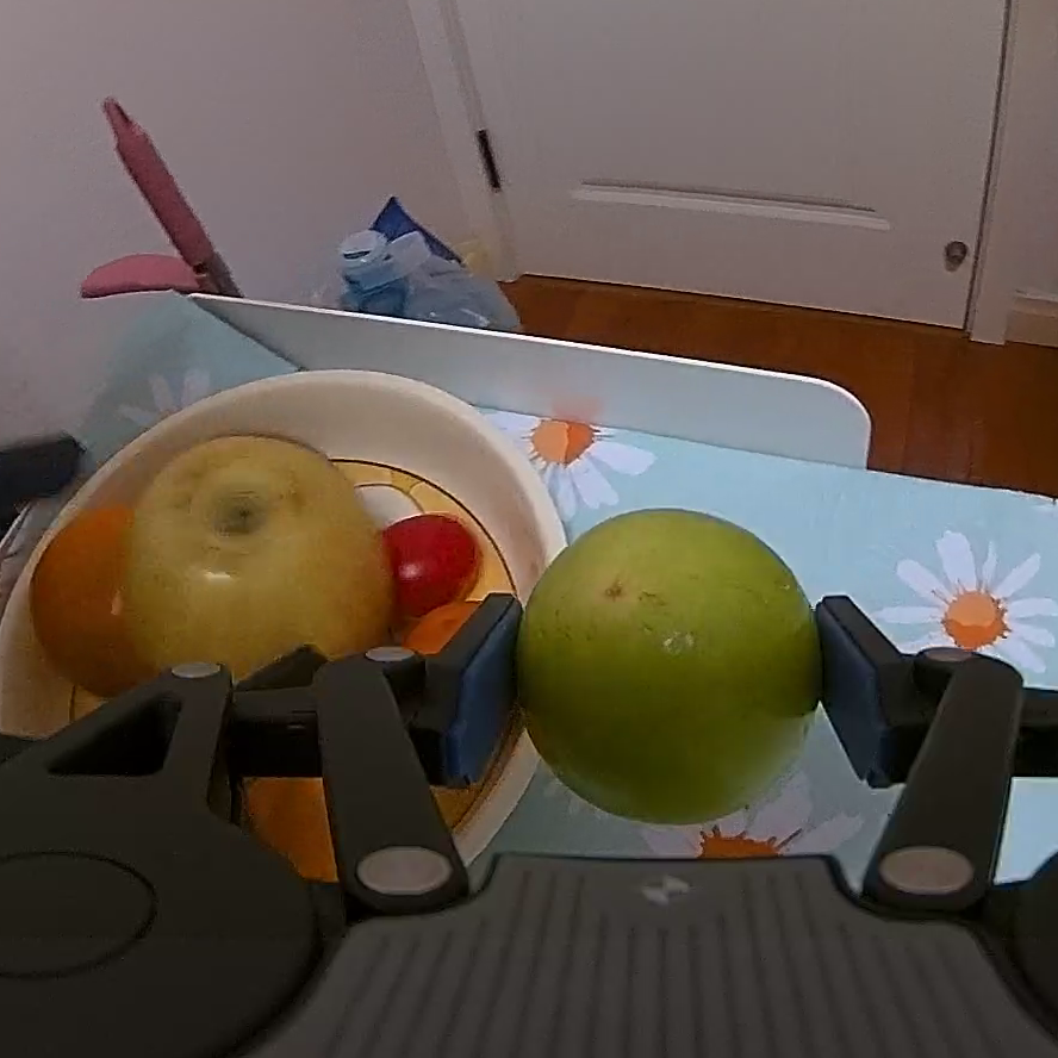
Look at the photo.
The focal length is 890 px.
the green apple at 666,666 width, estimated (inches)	1.7
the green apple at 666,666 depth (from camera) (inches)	4.3
